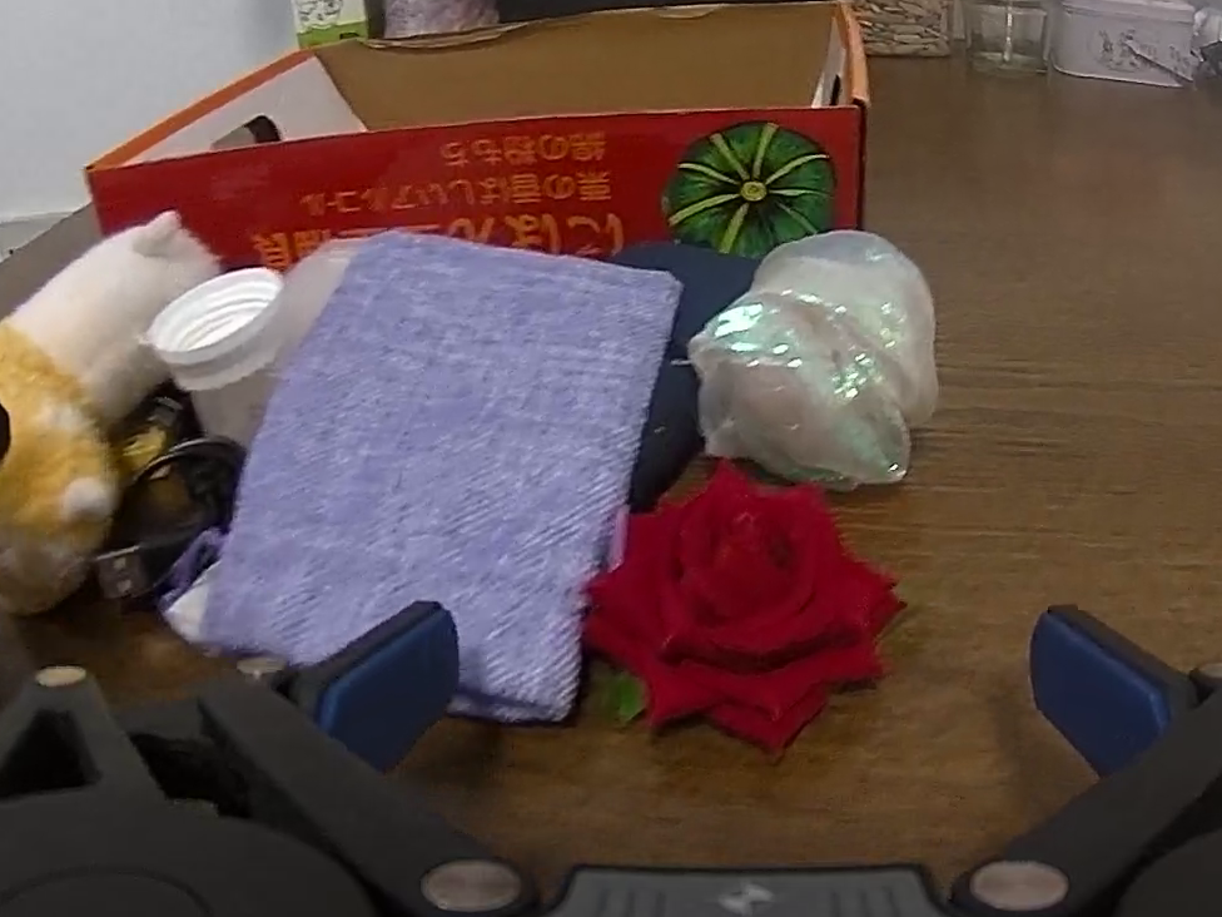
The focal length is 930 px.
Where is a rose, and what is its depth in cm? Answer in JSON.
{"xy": [740, 601], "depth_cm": 16.9}
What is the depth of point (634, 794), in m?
0.166
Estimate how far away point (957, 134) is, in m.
0.505
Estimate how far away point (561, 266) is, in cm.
26.4
